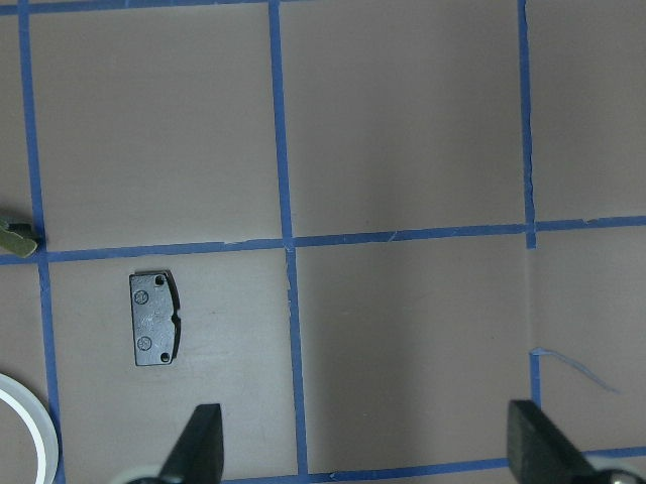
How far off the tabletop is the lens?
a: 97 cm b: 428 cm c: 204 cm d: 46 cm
d: 46 cm
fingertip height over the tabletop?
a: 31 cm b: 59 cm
a: 31 cm
